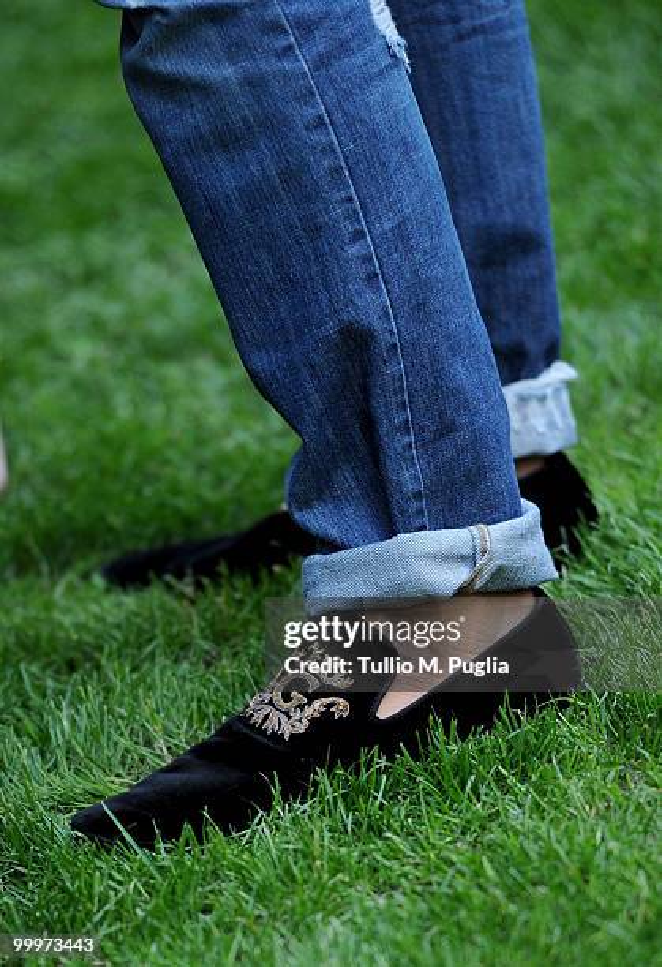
From one end to the other, the black velvet shoe at 327,733 is roughly 285 mm.
Along the camera's viewing axis, the black velvet shoe at 327,733 is 1080 mm out.
Measured point to point, the black velvet shoe at 327,733 and the gold embroidery on shoe at 296,703 are 24 mm apart.
